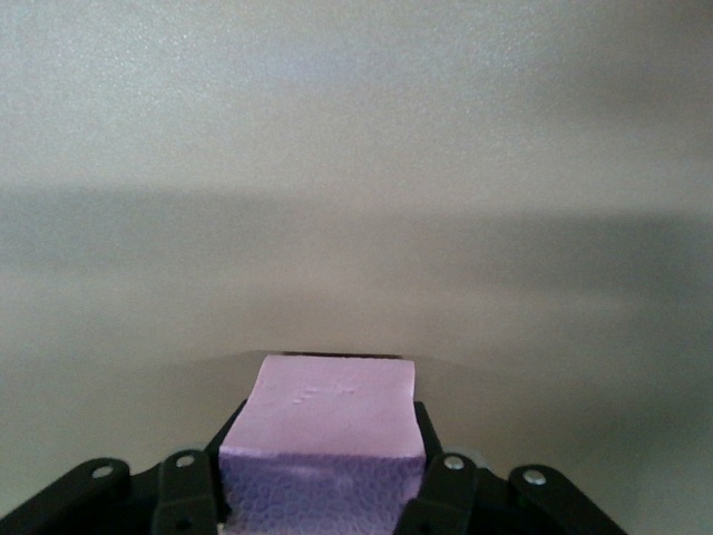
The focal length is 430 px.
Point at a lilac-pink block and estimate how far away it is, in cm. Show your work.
Pixel: (323, 456)
Edge pixels: (222, 445), (422, 445)
Size in the image = 422 - 222 = 200 px
Real size: about 5.7 cm
Depth = focal length * real size / size in the image = 430 * 5.7 / 200 = 12.3 cm
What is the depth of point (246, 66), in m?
0.150
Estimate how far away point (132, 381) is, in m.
0.185
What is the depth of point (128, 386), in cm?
18.5
